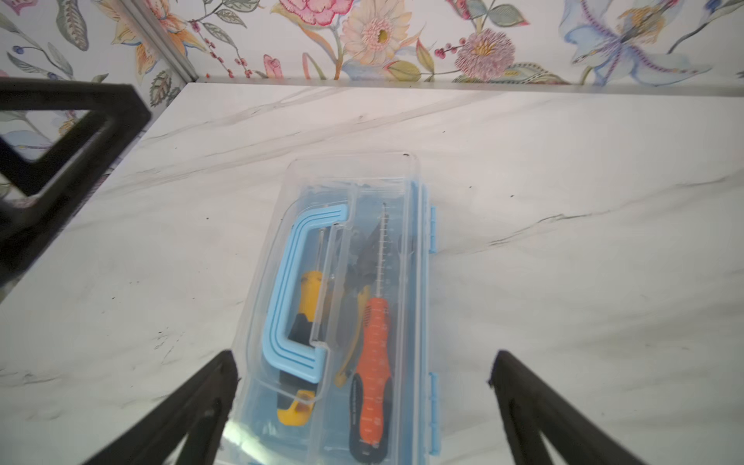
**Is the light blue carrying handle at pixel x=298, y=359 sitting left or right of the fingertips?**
Left.

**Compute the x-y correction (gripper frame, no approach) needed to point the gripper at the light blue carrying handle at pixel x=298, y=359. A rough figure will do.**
4 centimetres to the left, 8 centimetres down.

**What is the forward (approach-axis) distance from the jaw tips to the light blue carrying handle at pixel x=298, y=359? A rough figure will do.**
Around 6 centimetres.

